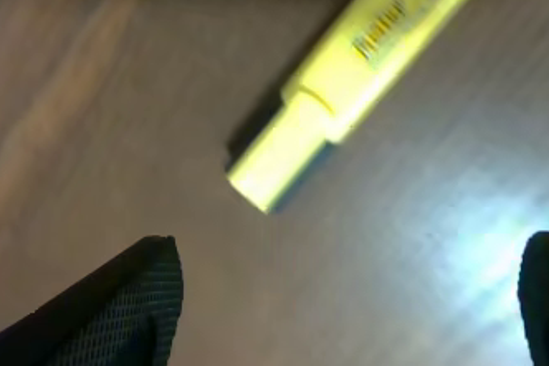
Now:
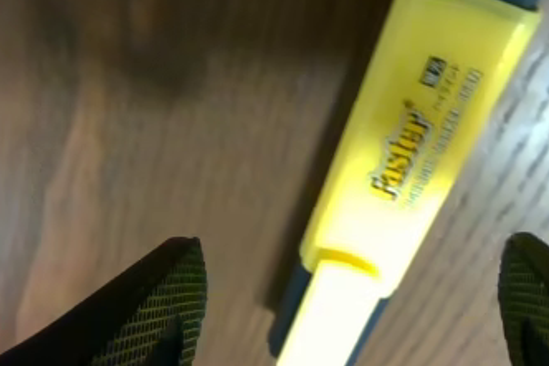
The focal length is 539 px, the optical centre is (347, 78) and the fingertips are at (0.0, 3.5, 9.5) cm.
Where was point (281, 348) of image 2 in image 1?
[236, 164]
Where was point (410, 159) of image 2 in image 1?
[385, 34]
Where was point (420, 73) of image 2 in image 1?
out of view
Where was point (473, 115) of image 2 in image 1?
[435, 13]
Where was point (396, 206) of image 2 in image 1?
[365, 66]
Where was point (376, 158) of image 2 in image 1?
[362, 27]
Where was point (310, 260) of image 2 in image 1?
[288, 94]
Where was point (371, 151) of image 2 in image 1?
[360, 21]
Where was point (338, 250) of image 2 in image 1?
[311, 90]
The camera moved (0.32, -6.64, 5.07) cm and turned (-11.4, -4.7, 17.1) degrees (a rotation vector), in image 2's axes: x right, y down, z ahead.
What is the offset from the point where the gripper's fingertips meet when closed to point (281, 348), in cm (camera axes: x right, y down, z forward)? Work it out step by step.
Same point in image 1: (236, 164)
Lens distortion: small
Corrected for the turn = (236, 164) rotated by (11.4, 4.7, -17.1) degrees = (296, 79)
Disparity in y = 79 − 348 = -269 px
Pixels from centre = 79 − 78 = 1 px
Depth = (focal length × move down − pixels from centre × move ahead) / disparity = (539 × (-6.64) − 1 × 5.07) / (-269) = (-3578.96 − 5.07) / (-269) = -3584.03 / (-269) = 13.3 cm
Right of the camera = (x − centre x) × depth / focal length = (281 − 347) × 13.3 / 539 = -1.6 cm
Down from the camera = (y − centre y) × depth / focal length = (348 − 78) × 13.3 / 539 = 6.7 cm
From the fingertips = (right, down, depth) − fingertips = (-1.6, 6.7, 13.3) − (0.0, 3.5, 9.5) = (-1.6, 3.2, 3.8) cm
Between the fingers? no
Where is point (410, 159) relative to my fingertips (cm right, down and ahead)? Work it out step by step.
Same point in image 1: (385, 34)
Lens distortion: small
Corrected for the turn = (385, 34) rotated by (11.4, 4.7, -17.1) degrees = (400, -93)
Disparity in y = -93 − 159 = -252 px
Pixels from centre = -93 − 78 = -171 px
Depth = (focal length × move down − pixels from centre × move ahead) / disparity = (539 × (-6.64) − (-171) × 5.07) / (-252) = (-3578.96 − (-866.97)) / (-252) = -2711.99 / (-252) = 10.8 cm
Right of the camera = (x − centre x) × depth / focal length = (410 − 347) × 10.8 / 539 = 1.3 cm
Down from the camera = (y − centre y) × depth / focal length = (159 − 78) × 10.8 / 539 = 1.6 cm
From the fingertips = (right, down, depth) − fingertips = (1.3, 1.6, 10.8) − (0.0, 3.5, 9.5) = (1.3, -1.9, 1.3) cm
Between the fingers? no
